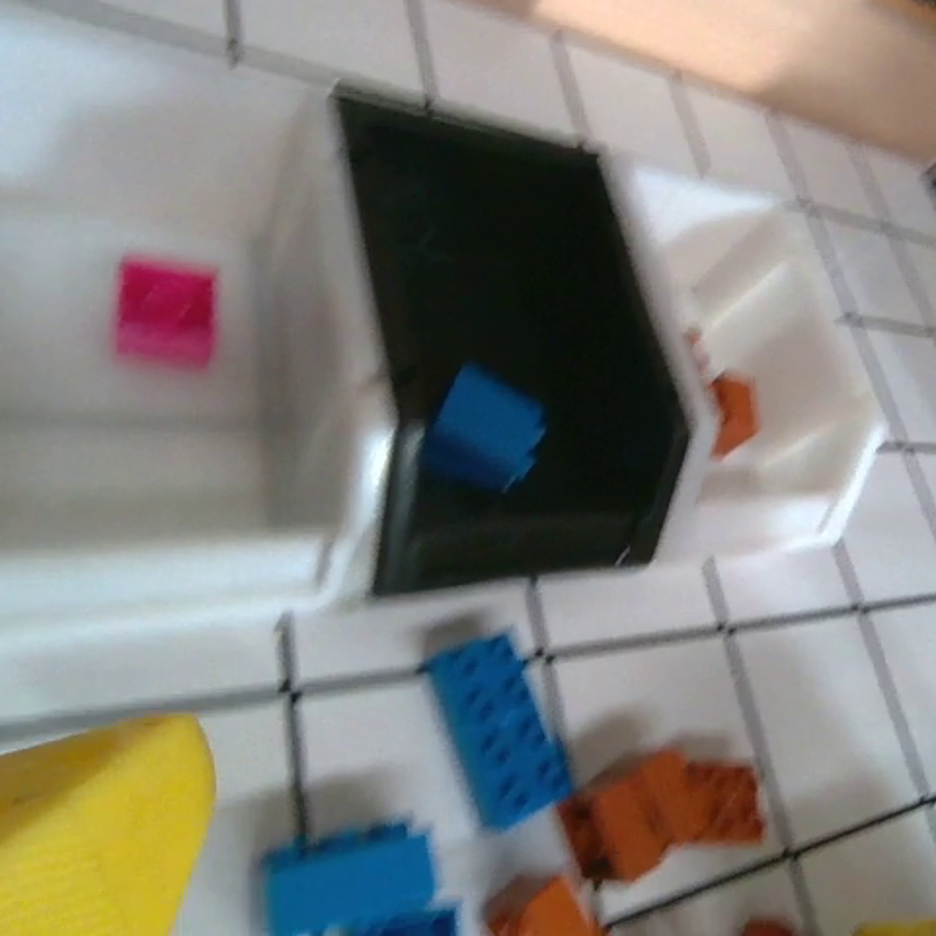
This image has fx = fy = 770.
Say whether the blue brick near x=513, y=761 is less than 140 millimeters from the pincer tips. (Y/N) N
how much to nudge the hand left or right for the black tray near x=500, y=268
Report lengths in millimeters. Taken left-right from the claw, the black tray near x=500, y=268 is located 42 millimeters left.
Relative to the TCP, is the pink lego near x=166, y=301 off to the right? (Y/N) N
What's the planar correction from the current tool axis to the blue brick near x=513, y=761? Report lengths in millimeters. Aligning the claw with the blue brick near x=513, y=761 in the gripper's own frame takes 24 millimeters left and 138 millimeters down.
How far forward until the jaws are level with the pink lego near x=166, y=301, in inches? Measured along the approach axis, the fingertips are short of the pink lego near x=166, y=301 by 7.8 inches.
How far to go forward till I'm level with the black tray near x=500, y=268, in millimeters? Depth-wise, along the approach, the black tray near x=500, y=268 lies in front of the fingers by 320 millimeters.
